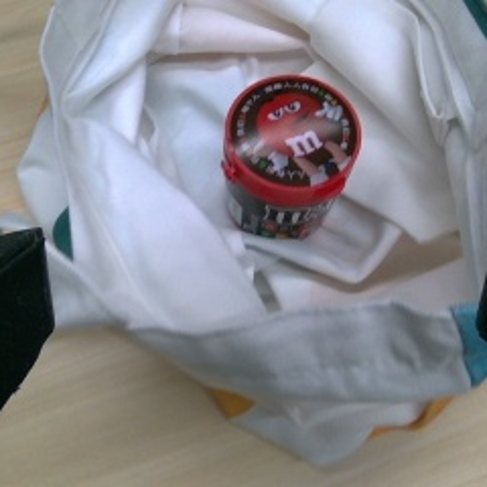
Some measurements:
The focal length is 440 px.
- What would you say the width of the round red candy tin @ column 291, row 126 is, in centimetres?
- about 5.9 cm
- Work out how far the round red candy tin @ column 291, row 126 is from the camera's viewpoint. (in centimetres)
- about 20.4 cm
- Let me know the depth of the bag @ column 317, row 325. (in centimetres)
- about 15.1 cm
